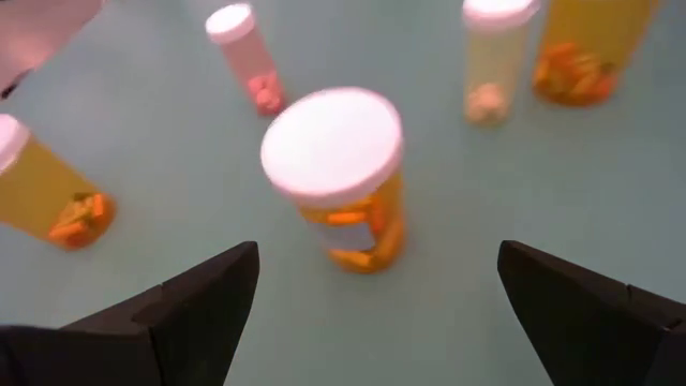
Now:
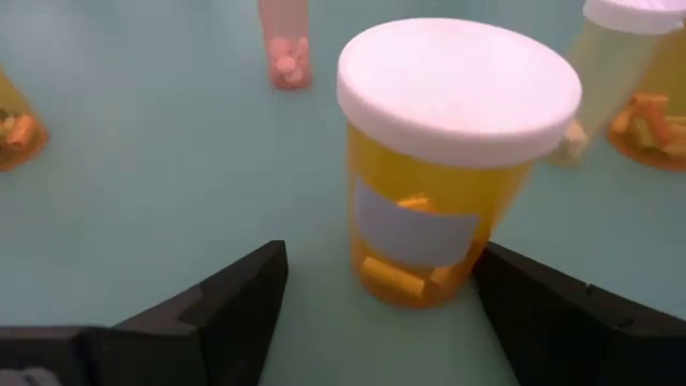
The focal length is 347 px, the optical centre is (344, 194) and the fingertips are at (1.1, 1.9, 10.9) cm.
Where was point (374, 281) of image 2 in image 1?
[339, 259]
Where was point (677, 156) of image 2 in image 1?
[582, 95]
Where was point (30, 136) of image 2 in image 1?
[105, 207]
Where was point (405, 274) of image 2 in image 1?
[356, 253]
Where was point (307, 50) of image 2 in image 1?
[276, 80]
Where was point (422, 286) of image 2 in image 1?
[367, 260]
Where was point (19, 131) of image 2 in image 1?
[98, 206]
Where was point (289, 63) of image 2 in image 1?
[267, 94]
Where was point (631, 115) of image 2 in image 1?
[548, 65]
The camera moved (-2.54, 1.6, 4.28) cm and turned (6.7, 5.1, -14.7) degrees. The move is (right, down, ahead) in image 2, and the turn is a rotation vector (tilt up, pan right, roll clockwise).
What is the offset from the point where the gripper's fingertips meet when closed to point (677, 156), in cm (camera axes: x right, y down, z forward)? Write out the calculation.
Match in image 1: (582, 95)
Lens distortion: small
Corrected for the turn = (582, 95) rotated by (-6.7, -5.1, 14.7) degrees = (547, 196)
Shift in x = 547 - 677 = -130 px
Pixels from centre = 547 - 344 = 203 px
Depth = (focal length * move right - pixels from centre * move ahead) / shift = (347 * (-2.54) - 203 * 4.28) / (-130) = (-881.38 - 868.84) / (-130) = -1750.22 / (-130) = 13.5 cm
Right of the camera = (x - centre x) * depth / focal length = (677 - 344) * 13.5 / 347 = 13.0 cm
Down from the camera = (y - centre y) * depth / focal length = (156 - 194) * 13.5 / 347 = -1.5 cm
From the fingertips = (right, down, depth) - fingertips = (13.0, -1.5, 13.5) - (1.1, 1.9, 10.9) = (11.9, -3.4, 2.6) cm
Is that point where the fingertips would close? no
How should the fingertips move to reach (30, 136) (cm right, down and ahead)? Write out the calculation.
Match in image 1: (105, 207)
Lens distortion: small
Corrected for the turn = (105, 207) rotated by (-6.7, -5.1, 14.7) degrees = (56, 180)
Shift in y = 180 - 136 = 44 px
Pixels from centre = 180 - 194 = -14 px
Depth = (focal length * move down - pixels from centre * move ahead) / shift = (347 * 1.6 - (-14) * 4.28) / 44 = (555.2 - (-59.92)) / 44 = 615.12 / 44 = 14.0 cm
Right of the camera ~ -12.9 cm
Down from the camera ~ -2.4 cm
From the fingertips = (right, down, depth) - fingertips = (-12.9, -2.4, 14.0) - (1.1, 1.9, 10.9) = (-14.0, -4.3, 3.1) cm
Is that point where the fingertips would close? no
